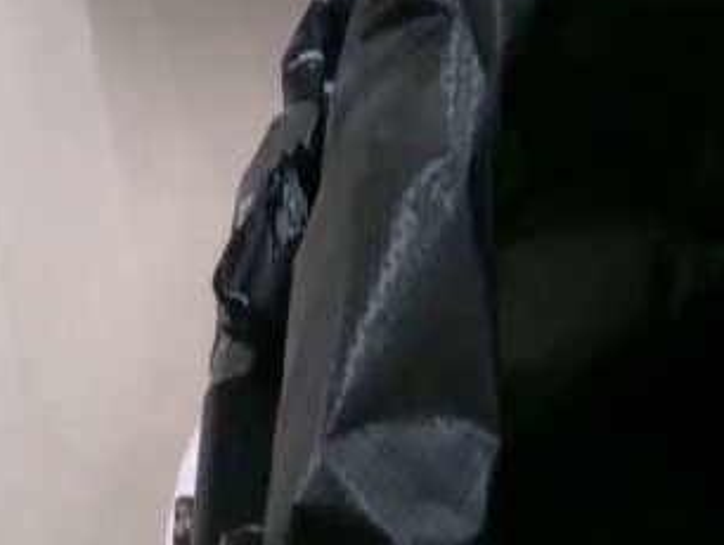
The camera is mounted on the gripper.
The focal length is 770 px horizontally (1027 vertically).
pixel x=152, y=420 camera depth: 432 mm
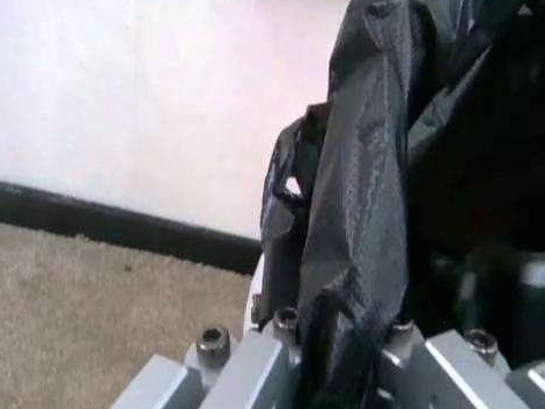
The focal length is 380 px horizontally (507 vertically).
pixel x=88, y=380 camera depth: 434 mm
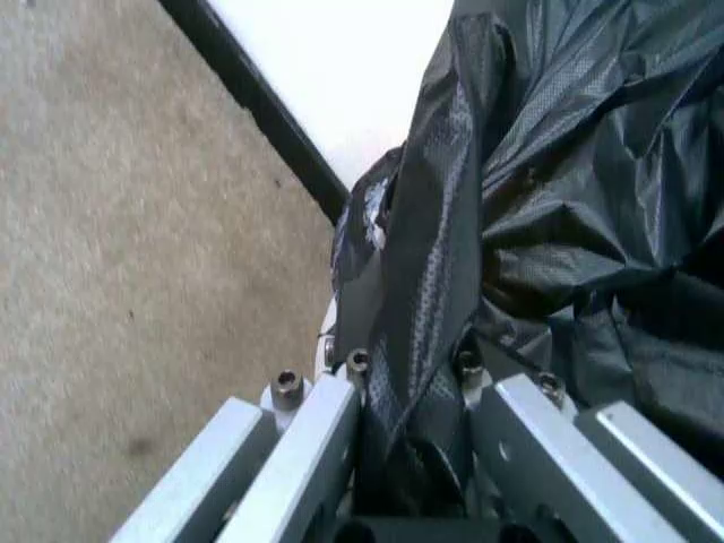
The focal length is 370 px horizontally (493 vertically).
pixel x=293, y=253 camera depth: 482 mm
